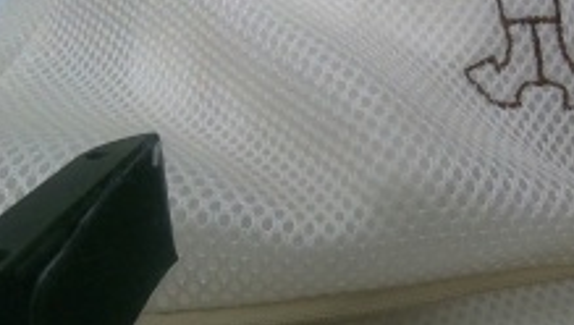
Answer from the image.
### Point to a brown stitched motif, then give the depth in centimetres.
(x=520, y=3), 16.9 cm

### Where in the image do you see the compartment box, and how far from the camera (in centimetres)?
I don't see any compartment box in this image.

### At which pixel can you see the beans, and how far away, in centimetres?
I can't see the beans here.

